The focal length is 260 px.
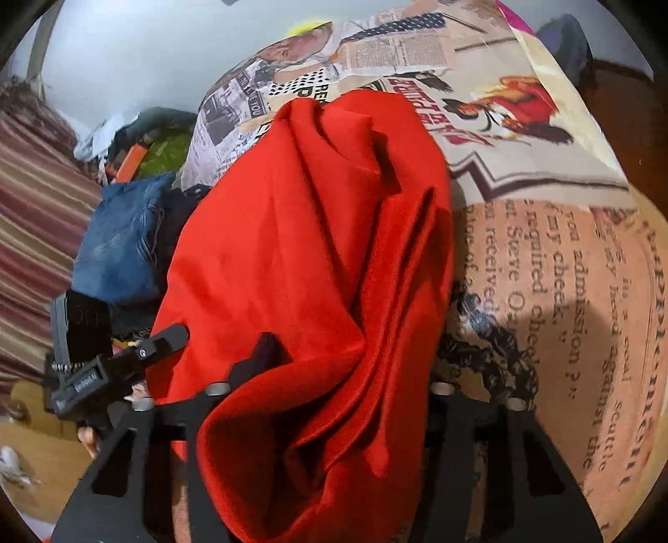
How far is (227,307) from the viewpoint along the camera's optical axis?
131 millimetres

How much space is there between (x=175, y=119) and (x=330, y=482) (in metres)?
1.770

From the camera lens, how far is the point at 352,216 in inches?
3.60

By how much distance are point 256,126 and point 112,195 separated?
0.290 metres

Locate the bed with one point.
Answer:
(564,259)

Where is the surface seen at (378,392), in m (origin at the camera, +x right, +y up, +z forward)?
(0.016, -0.036, 0.073)

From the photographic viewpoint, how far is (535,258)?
3.35 inches

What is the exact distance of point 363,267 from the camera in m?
0.088

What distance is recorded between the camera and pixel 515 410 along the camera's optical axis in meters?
0.057

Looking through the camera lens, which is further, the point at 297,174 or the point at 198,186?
the point at 198,186

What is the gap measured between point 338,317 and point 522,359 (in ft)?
0.263

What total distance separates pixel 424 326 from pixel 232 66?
1.536 m

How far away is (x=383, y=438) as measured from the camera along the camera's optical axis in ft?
0.213

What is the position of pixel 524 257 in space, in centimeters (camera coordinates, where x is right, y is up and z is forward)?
(8.7, 0.9, 8.8)

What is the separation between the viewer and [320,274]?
8.4 centimetres

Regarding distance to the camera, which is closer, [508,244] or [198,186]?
[508,244]

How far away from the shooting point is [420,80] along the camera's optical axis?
272 mm

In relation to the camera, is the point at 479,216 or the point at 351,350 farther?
the point at 479,216

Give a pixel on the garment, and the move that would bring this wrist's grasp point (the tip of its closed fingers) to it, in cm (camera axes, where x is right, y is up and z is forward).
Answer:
[317,259], offset (-0.4, 4.2, -4.4)
